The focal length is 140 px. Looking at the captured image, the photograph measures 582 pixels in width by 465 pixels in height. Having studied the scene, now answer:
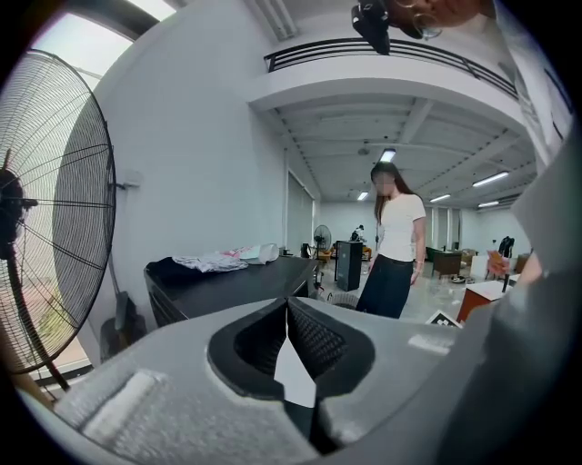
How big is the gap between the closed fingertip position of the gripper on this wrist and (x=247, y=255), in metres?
0.489

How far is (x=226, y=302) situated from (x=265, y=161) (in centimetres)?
170.7

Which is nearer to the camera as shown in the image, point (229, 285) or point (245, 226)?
point (229, 285)

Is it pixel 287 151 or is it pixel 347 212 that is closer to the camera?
pixel 287 151

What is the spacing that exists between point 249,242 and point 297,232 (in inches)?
96.21

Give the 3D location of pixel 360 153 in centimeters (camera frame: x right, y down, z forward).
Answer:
(113.7, -123.0, 185.5)

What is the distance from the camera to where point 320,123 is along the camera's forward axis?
69.06 inches

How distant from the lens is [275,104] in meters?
1.204

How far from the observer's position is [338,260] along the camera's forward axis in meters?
3.062

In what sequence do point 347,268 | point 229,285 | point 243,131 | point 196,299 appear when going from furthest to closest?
point 347,268 → point 243,131 → point 229,285 → point 196,299

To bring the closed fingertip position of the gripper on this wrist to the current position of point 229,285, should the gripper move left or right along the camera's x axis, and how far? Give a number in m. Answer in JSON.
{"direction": "left", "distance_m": 0.170}

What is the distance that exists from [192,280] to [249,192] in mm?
1156

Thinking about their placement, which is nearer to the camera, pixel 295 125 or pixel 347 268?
pixel 295 125

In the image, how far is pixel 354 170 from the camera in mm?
3204

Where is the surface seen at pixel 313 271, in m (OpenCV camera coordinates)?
(0.097, 0.160, 0.524)

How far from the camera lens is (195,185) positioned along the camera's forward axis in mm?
774

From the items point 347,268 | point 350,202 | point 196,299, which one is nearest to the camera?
point 196,299

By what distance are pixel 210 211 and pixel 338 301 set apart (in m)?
1.695

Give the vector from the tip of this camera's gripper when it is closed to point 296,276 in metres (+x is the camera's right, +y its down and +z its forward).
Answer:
(0.020, 0.102, 0.337)

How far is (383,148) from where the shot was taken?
2102 millimetres

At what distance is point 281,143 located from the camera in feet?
6.778

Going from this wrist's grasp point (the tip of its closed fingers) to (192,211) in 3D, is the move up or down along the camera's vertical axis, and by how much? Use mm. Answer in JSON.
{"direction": "up", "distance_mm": 178}

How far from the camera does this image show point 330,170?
3386 mm

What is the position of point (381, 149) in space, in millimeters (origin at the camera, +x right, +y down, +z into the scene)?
(1806, -1585, 2139)

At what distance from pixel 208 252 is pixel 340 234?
4.833 meters

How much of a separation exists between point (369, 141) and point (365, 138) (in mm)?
124

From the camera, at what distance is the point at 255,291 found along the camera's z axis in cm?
32.5
